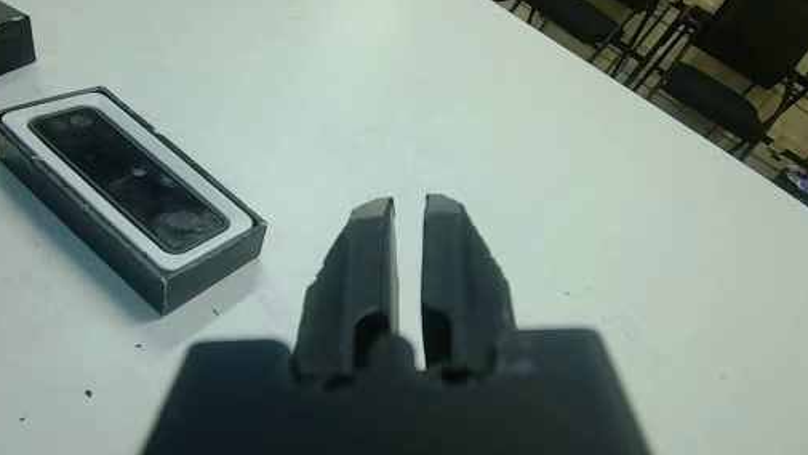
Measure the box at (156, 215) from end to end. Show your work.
True size ~ 10.9 cm
Endpoints: (36, 101), (223, 278)
Apparent size = sqrt((223 - 36)**2 + (278 - 101)**2) = 257 px
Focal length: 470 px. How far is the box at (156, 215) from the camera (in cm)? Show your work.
Distance from the camera = focal length * true size / apparent size = 470 * 10.9 / 257 = 19.9 cm
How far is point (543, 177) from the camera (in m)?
0.356
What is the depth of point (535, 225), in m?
0.309
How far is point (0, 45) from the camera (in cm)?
22.1
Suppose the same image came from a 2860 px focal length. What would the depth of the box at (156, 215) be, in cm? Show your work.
Distance from the camera = focal length * true size / apparent size = 2860 * 10.9 / 257 = 121.3 cm
